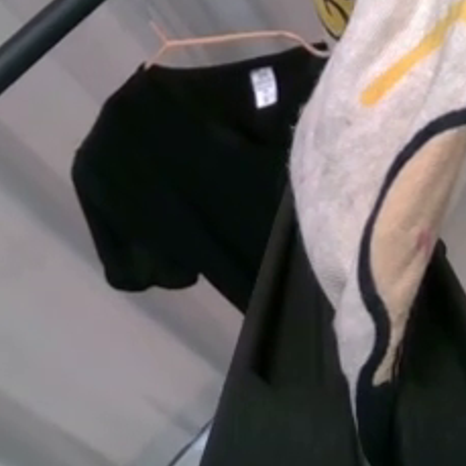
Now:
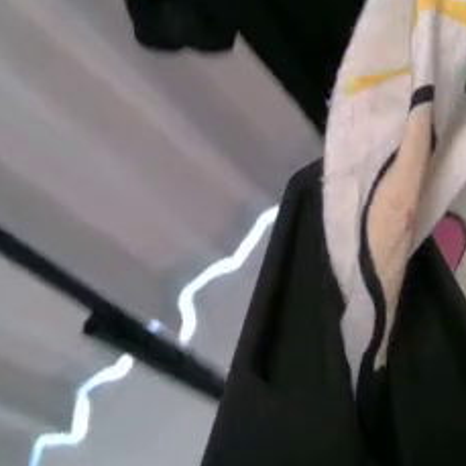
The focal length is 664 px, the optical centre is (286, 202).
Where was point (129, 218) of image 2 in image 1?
[92, 424]
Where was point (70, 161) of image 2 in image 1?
[34, 372]
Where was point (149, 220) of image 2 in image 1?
[113, 424]
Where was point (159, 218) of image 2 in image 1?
[124, 421]
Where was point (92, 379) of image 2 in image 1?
out of view
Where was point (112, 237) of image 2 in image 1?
[75, 443]
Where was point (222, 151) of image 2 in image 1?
[187, 351]
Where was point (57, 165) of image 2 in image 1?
[21, 377]
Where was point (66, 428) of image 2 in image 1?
out of view
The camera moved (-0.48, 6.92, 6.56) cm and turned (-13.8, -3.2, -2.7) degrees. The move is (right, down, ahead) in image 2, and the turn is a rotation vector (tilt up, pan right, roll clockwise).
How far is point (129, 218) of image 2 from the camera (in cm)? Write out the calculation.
Match in image 1: (92, 424)
Lens distortion: small
Corrected for the turn = (92, 424) rotated by (13.8, 3.2, 2.7) degrees = (134, 247)
Parallax in y = 247 - 218 = 29 px
Pixels from centre = 247 - 202 = 45 px
Depth = (focal length * move down - pixels from centre * move ahead) / parallax = (664 * 6.92 - 45 * 6.56) / 29 = (4594.88 - 295.2) / 29 = 4299.68 / 29 = 148.3 cm
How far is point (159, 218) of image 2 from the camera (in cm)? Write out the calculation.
Match in image 1: (124, 421)
Lens distortion: small
Corrected for the turn = (124, 421) rotated by (13.8, 3.2, 2.7) degrees = (164, 246)
Parallax in y = 246 - 218 = 28 px
Pixels from centre = 246 - 202 = 44 px
Depth = (focal length * move down - pixels from centre * move ahead) / parallax = (664 * 6.92 - 44 * 6.56) / 28 = (4594.88 - 288.64) / 28 = 4306.24 / 28 = 153.8 cm
